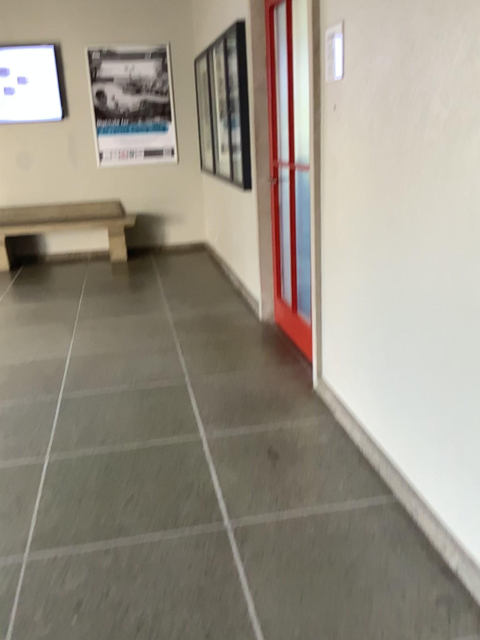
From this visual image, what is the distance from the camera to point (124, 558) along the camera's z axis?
2.10 meters

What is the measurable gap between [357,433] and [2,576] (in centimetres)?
153

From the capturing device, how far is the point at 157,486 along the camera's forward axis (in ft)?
8.23

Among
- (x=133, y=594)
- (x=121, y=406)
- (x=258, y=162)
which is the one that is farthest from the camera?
(x=258, y=162)

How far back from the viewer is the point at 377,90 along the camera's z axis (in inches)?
86.9

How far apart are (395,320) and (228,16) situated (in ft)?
10.00

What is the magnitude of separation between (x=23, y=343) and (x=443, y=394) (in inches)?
122

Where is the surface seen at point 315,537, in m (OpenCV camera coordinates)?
(0.26, 0.74, 2.15)

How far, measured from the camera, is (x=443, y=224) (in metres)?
1.86

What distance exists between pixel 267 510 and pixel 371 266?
1.00m

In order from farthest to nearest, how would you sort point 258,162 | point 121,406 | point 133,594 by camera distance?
point 258,162 > point 121,406 > point 133,594

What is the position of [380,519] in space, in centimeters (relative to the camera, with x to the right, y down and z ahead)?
(50, 70, 223)

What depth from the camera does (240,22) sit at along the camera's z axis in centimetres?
410

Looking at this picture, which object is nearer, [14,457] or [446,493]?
[446,493]

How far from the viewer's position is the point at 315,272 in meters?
3.04

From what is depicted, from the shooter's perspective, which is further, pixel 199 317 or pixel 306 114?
pixel 199 317

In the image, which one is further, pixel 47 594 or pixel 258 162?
pixel 258 162

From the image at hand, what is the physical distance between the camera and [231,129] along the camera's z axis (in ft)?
15.4

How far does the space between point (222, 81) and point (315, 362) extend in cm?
259

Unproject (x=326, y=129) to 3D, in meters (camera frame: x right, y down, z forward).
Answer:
(0.38, -0.83, 2.75)

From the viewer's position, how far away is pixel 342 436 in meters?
2.85

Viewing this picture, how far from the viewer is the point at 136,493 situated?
2472 mm

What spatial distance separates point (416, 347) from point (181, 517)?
1.04 metres
